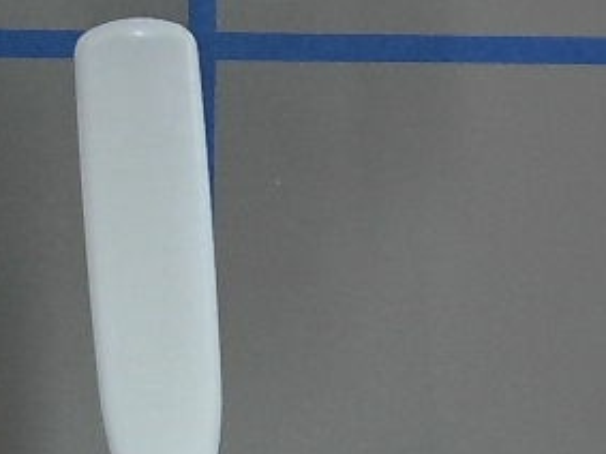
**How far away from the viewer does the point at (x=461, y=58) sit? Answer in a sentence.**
The point at (x=461, y=58) sits 363 mm from the camera.

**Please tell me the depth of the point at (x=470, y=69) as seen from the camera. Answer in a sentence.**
Seen from the camera, the point at (x=470, y=69) lies at a depth of 364 mm.

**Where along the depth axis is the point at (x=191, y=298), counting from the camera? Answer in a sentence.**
Relative to the camera, the point at (x=191, y=298) sits at a depth of 294 mm.

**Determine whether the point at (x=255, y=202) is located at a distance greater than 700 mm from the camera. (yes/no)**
No

